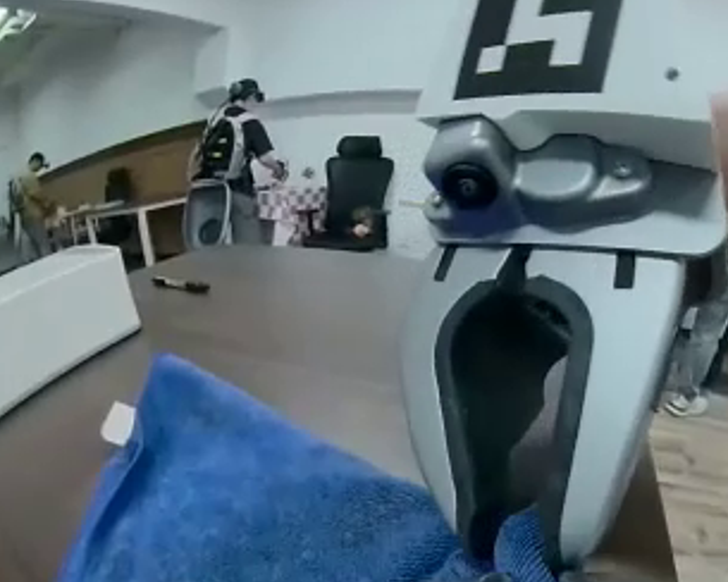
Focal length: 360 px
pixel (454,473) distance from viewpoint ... 10.1 cm.
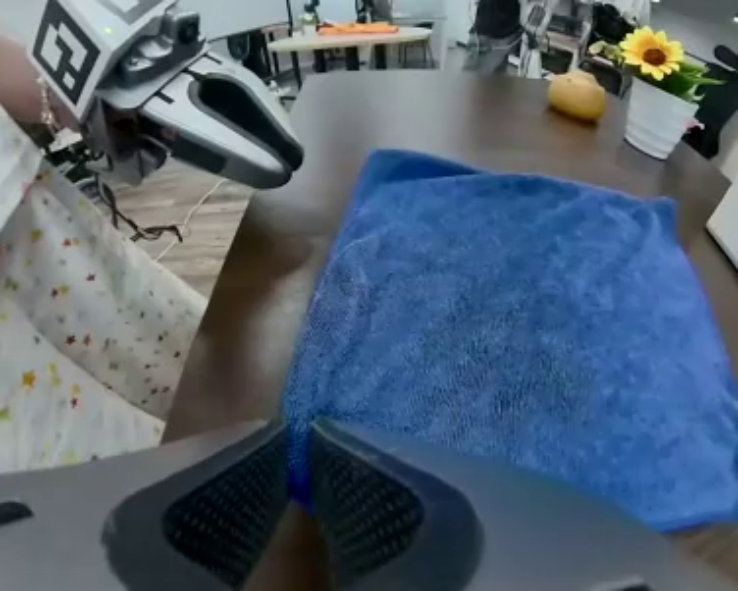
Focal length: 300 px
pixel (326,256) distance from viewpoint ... 19.3 cm.
